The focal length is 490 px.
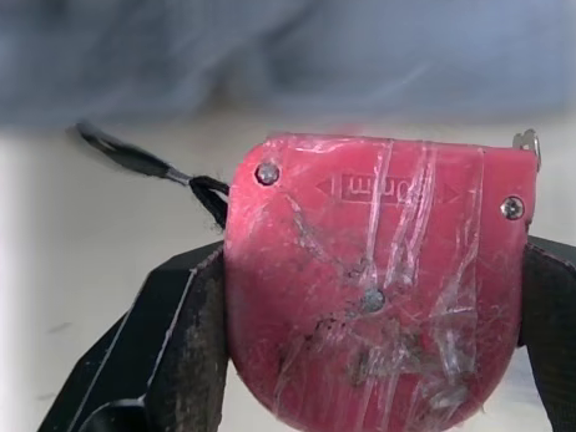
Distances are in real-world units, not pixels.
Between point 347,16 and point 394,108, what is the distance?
0.035 meters

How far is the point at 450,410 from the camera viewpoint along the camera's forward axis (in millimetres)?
85

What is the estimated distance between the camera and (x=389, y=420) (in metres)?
0.086

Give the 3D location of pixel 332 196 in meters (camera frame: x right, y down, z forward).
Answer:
(0.008, -0.004, 0.088)

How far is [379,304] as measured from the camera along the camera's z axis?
8.6cm

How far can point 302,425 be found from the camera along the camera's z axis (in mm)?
88

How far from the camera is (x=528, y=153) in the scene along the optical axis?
0.285ft

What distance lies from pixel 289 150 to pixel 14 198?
0.117 m

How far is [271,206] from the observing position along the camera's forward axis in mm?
89

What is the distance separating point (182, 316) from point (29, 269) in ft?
0.393

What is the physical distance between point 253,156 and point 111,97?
3.46 inches

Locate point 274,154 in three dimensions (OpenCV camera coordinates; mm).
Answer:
(-2, -11, 90)

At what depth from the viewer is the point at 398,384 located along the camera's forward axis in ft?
0.281

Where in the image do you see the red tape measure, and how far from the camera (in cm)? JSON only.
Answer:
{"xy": [373, 285], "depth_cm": 8.6}

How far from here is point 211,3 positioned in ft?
0.526

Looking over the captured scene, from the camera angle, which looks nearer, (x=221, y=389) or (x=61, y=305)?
(x=221, y=389)

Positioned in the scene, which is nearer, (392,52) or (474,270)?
(474,270)
